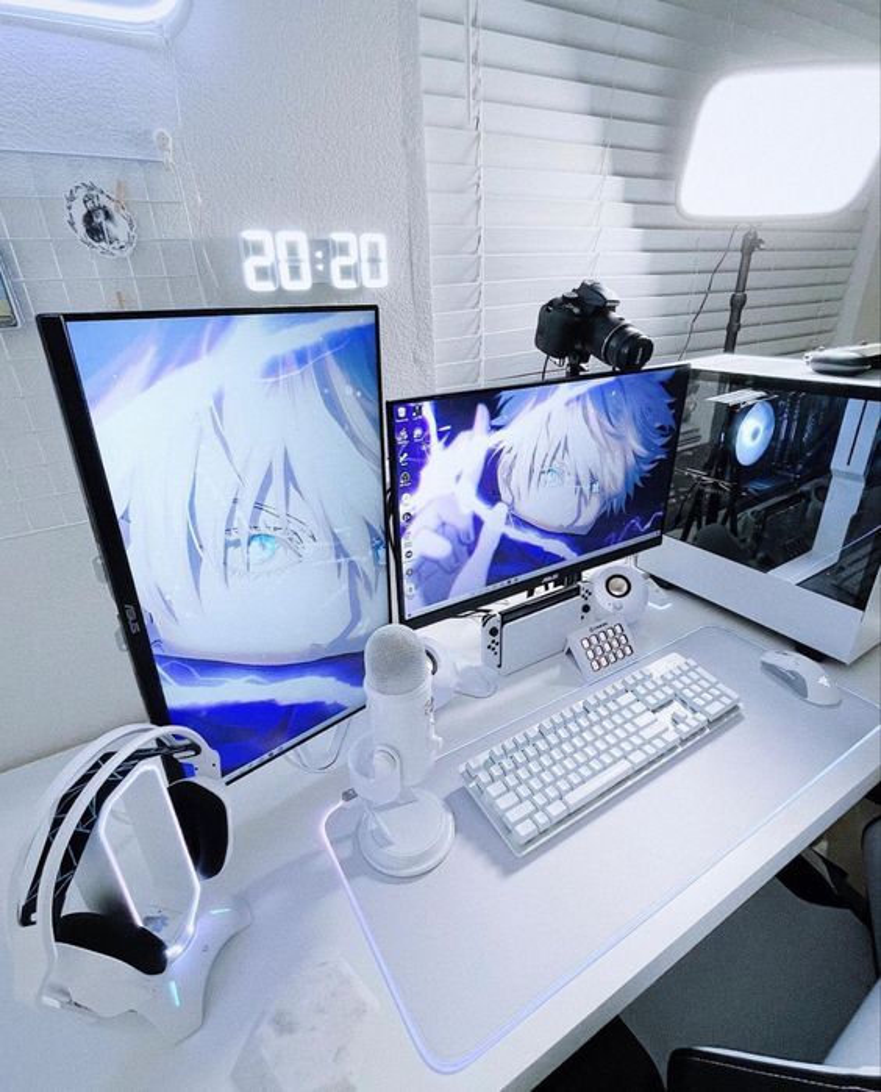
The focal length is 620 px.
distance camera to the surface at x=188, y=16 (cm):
77
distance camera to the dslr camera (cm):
102
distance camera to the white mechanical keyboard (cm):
85
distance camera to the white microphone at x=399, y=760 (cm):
68
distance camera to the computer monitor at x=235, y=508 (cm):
68
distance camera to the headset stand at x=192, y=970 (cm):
61
